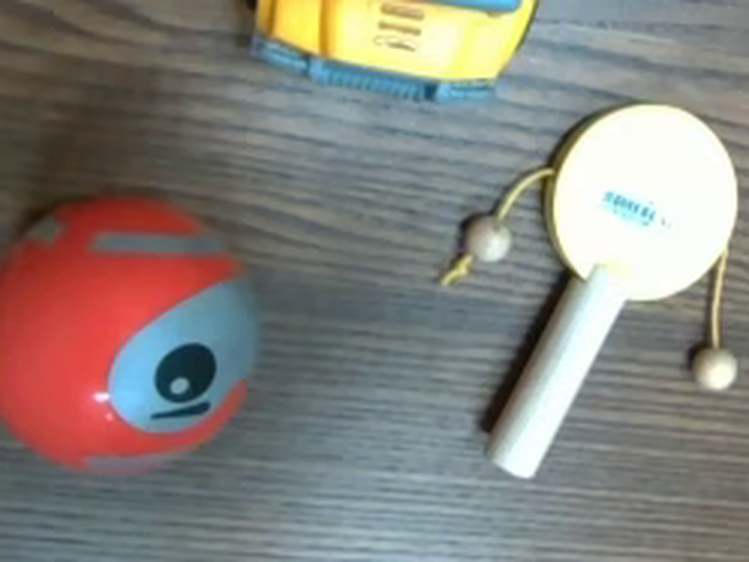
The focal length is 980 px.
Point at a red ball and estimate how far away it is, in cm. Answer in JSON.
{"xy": [121, 320], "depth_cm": 18.5}
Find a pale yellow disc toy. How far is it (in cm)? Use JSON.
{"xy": [642, 196], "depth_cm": 24.8}
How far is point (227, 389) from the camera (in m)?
0.20
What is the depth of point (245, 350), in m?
0.20
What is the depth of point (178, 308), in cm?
19.0
